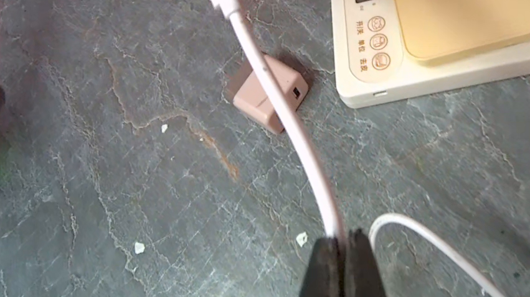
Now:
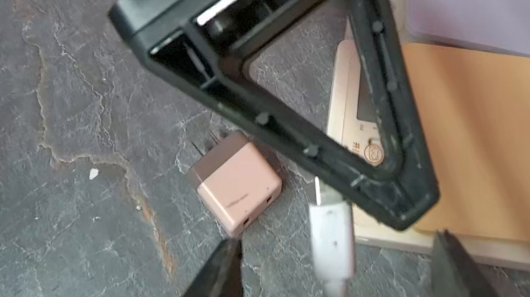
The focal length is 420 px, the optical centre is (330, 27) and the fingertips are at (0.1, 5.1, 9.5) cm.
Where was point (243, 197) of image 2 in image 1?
[269, 94]
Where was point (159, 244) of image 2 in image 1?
[222, 159]
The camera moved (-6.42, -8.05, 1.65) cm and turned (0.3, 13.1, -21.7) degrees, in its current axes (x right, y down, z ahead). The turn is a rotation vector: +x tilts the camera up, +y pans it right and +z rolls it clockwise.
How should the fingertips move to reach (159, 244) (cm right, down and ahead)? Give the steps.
In image 1: (222, 159)
Lens distortion: small
Without the rotation = (222, 159) rotated by (-0.3, -13.1, 21.7) degrees = (65, 102)
Shift in y = 102 - 244 = -142 px
Pixels from centre = 102 - 27 = 75 px
Depth = (focal length * move down - pixels from centre * move ahead) / shift = (420 * (-8.05) - 75 * 1.65) / (-142) = (-3381 - 123.75) / (-142) = -3504.75 / (-142) = 24.7 cm
Right of the camera: about -10.1 cm
Down from the camera: about 11.9 cm
Offset = (right, down, depth) - fingertips = (-10.1, 11.9, 24.7) - (0.1, 5.1, 9.5) = (-10.2, 6.8, 15.2) cm
Between the fingers? no
